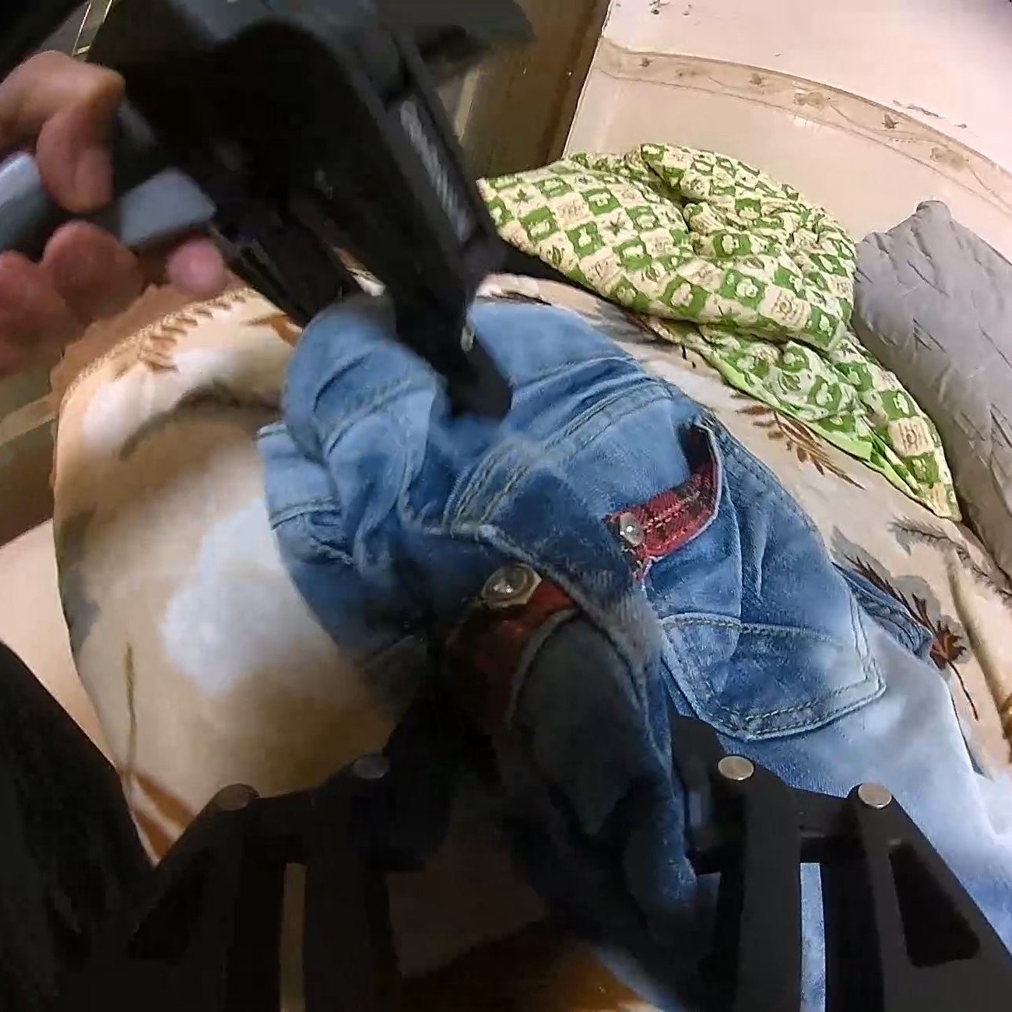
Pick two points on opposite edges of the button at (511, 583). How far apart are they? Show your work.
Real span ≈ 1.1 cm
Edge pixels: (495, 609), (524, 565)
Span in pixels = √((524 − 495)² + (609 − 565)²) = 53 px
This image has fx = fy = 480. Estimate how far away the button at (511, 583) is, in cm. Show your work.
Depth = focal length × real span ÷ span in pixels = 480 × 1.1 ÷ 53 = 10.0 cm
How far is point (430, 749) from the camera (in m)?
0.082
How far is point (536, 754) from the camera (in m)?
0.086
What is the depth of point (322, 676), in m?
0.130
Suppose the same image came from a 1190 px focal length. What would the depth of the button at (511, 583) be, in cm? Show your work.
Depth = focal length × real span ÷ span in pixels = 1190 × 1.1 ÷ 53 = 24.7 cm
